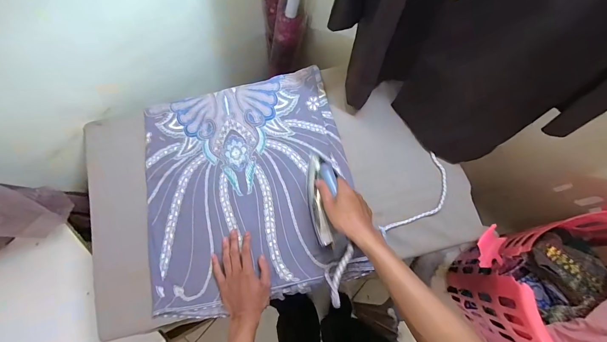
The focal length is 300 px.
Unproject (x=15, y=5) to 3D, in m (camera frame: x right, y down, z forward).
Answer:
(-0.461, -0.265, 0.481)

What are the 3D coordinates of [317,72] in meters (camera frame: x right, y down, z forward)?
(0.033, -0.237, 0.726)

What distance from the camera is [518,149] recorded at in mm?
884

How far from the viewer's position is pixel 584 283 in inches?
24.89

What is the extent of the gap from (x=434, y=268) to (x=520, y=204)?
337 millimetres

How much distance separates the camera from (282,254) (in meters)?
0.603

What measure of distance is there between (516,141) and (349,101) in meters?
0.569

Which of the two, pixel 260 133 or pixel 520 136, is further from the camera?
pixel 520 136

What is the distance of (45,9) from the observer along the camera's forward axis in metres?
0.516

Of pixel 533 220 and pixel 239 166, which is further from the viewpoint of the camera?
pixel 533 220

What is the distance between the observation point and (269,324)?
1243 millimetres

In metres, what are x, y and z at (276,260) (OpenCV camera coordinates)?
(-0.055, 0.179, 0.598)

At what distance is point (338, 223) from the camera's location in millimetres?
498

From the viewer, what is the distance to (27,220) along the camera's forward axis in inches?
26.31

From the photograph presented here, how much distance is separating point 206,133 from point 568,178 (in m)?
0.922

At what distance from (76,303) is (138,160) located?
475 mm

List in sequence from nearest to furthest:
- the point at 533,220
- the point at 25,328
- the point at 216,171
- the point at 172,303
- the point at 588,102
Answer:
the point at 588,102 < the point at 172,303 < the point at 216,171 < the point at 25,328 < the point at 533,220

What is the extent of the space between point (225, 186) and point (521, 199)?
35.51 inches

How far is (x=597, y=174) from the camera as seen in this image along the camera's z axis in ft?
2.354

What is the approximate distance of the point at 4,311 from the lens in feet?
2.434

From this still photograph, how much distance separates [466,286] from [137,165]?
90.5 centimetres

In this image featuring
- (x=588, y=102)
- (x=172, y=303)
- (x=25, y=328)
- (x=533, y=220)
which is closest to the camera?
(x=588, y=102)

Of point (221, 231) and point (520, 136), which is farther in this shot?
point (520, 136)
